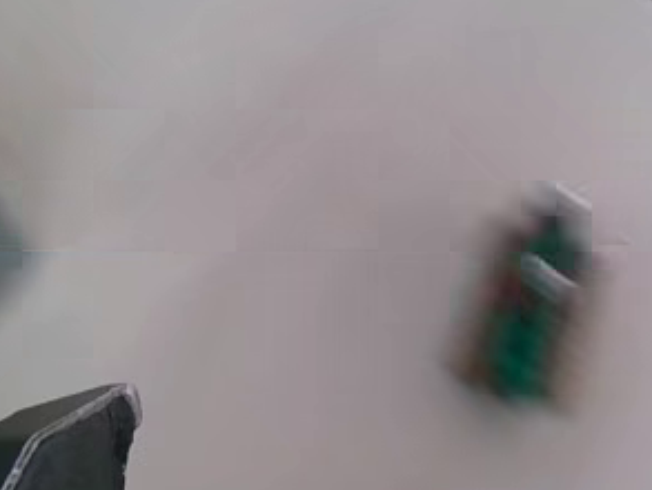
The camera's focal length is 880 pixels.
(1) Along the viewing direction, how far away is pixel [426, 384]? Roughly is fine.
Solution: 20 centimeters
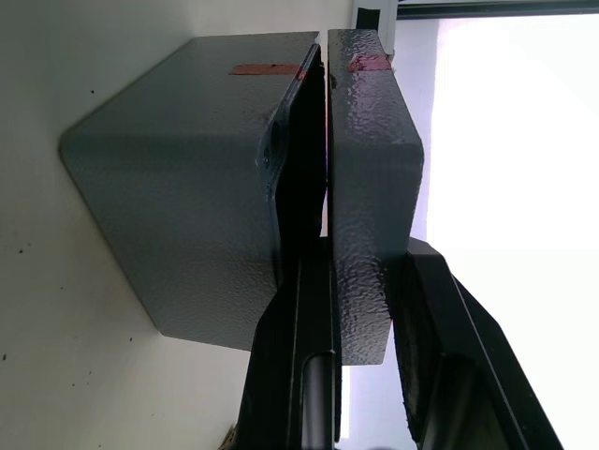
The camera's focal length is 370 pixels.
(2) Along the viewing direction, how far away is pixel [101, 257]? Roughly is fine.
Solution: 10 centimeters
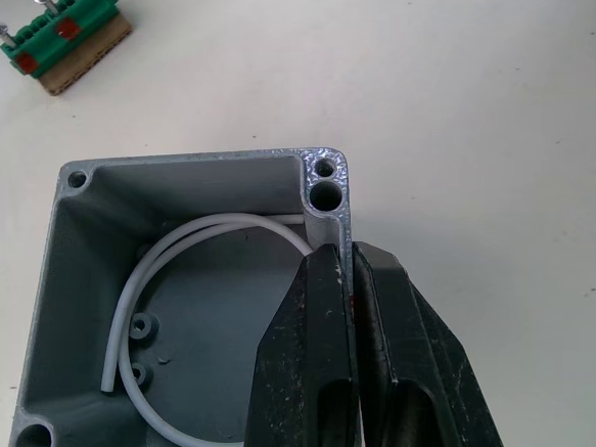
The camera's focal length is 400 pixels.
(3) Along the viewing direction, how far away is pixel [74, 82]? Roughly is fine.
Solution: 18 centimeters
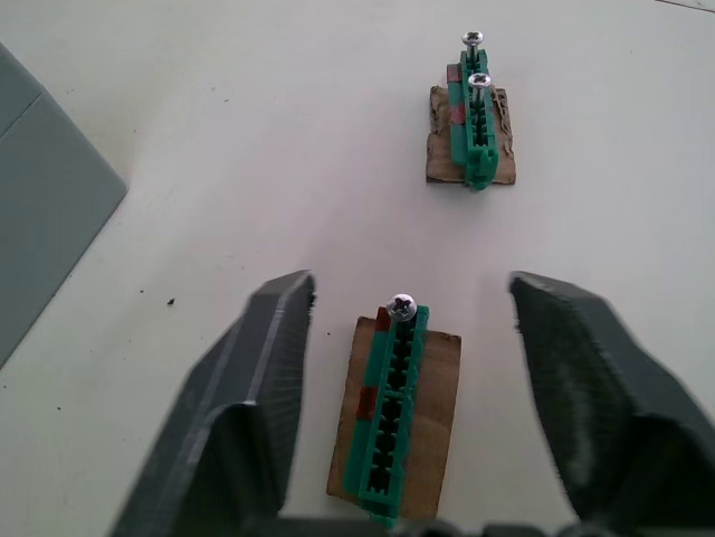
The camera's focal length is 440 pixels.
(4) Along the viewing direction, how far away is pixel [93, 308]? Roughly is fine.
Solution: 13 centimeters
